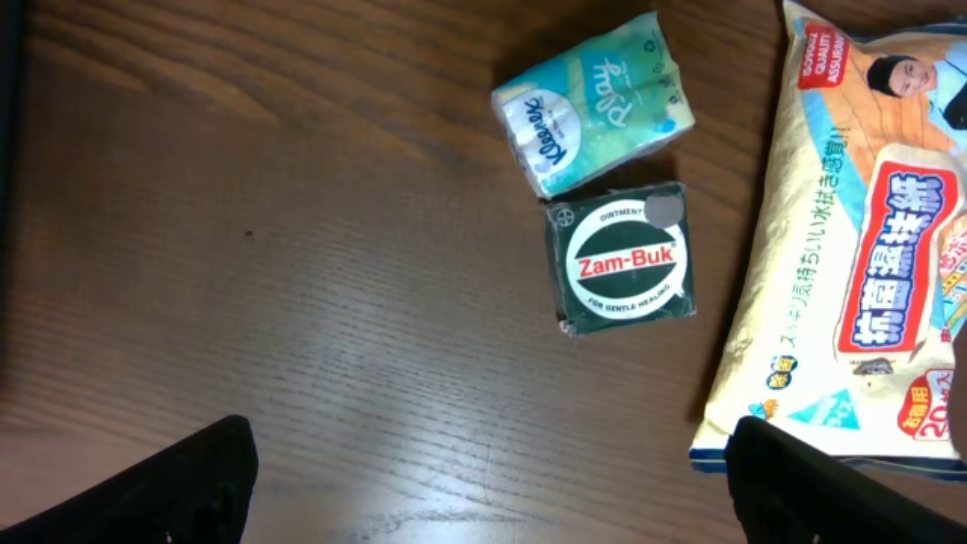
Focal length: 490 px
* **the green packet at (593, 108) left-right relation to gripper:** Right.
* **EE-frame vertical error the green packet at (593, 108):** 4.4 cm up.
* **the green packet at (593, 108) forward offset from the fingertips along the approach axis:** 14.2 cm.
